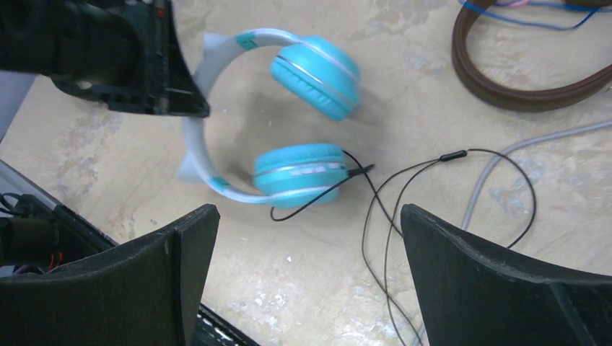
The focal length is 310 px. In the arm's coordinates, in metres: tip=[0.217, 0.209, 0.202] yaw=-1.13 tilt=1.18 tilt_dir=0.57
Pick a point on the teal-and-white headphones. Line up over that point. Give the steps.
Teal-and-white headphones: pixel (300, 169)
Going straight down, the gripper lands at: (368, 238)
Gap right in the image ≈ -0.041 m
Gap up in the image ≈ 0.053 m
Image right, in the arm's axes = (cos(yaw), sin(yaw)) = (cos(-1.13), sin(-1.13)) = (0.427, -0.904)
Image up, in the arm's axes = (-sin(yaw), cos(yaw)) = (0.904, 0.427)
Move = gap right * image right + gap up * image up = -0.041 * (0.427, -0.904) + 0.053 * (0.904, 0.427) = (0.030, 0.060) m
New position = tip + move = (0.217, 0.209) + (0.030, 0.060) = (0.247, 0.269) m
Length of the move = sqrt(0.030^2 + 0.060^2) = 0.067 m
Already lined up (within 0.02 m)? 0.067 >= 0.02, so no
